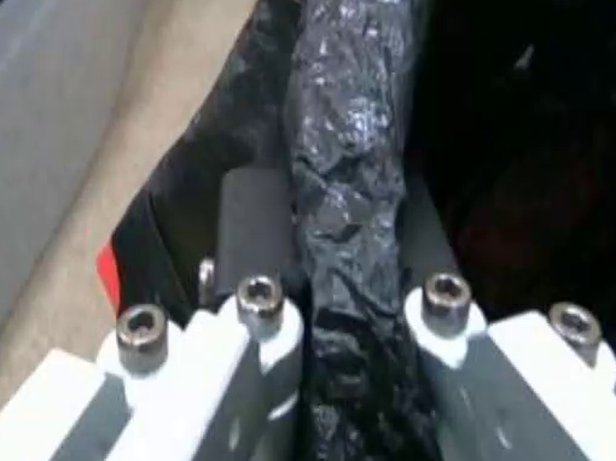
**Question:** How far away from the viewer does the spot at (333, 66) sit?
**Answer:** It's roughly 10.7cm from the lens.

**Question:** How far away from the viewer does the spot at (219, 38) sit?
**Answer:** It's roughly 81.1cm from the lens.

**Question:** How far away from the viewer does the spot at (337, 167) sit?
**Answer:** It's roughly 10.1cm from the lens.

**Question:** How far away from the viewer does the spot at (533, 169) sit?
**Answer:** It's roughly 20.9cm from the lens.

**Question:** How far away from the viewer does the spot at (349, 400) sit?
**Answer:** It's roughly 9.5cm from the lens.

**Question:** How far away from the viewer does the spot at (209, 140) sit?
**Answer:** It's roughly 14.9cm from the lens.

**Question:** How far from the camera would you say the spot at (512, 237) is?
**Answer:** Close to 21.7cm.

